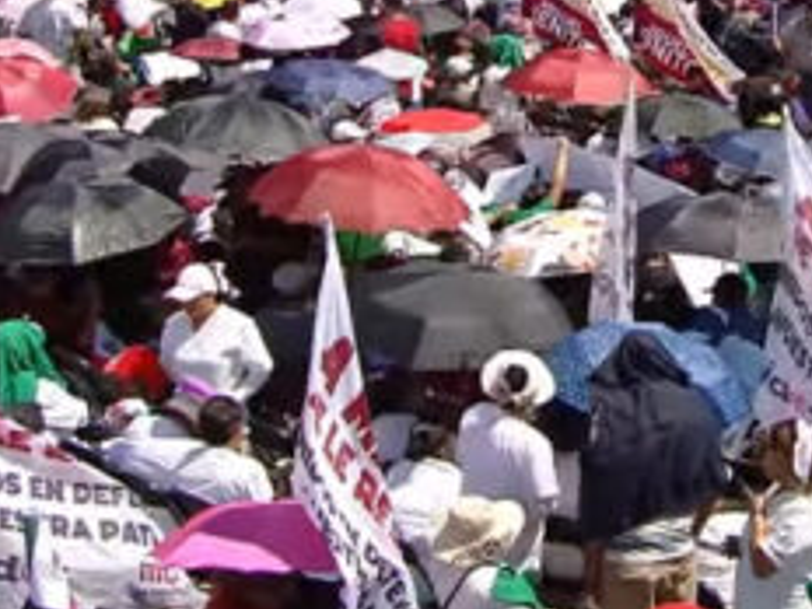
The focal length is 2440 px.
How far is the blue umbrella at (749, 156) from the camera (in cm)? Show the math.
Edge pixels: (705, 149), (785, 149)
Real size ≈ 32.5 cm
Size in the image = 785 − 705 = 80 px
Distance from the camera = focal length × real size / size in the image = 2440 × 32.5 / 80 = 991.2 cm
